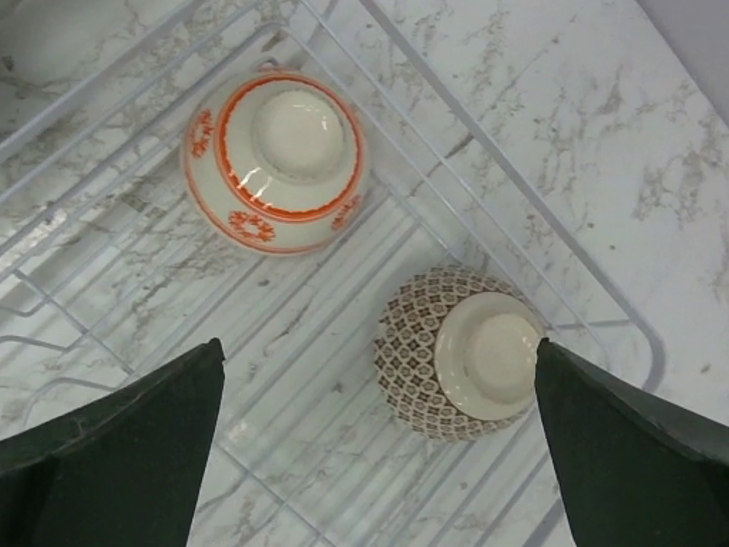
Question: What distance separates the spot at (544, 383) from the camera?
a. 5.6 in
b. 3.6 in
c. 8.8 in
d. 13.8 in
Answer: a. 5.6 in

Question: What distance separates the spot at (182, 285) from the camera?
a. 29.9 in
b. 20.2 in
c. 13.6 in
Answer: c. 13.6 in

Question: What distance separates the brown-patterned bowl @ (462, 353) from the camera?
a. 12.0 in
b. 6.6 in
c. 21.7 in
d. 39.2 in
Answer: a. 12.0 in

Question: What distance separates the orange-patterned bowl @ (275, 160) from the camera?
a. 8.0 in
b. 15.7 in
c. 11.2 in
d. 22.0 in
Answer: c. 11.2 in

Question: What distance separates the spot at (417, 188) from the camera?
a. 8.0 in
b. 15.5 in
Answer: b. 15.5 in

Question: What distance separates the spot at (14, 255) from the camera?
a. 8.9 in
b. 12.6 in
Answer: b. 12.6 in

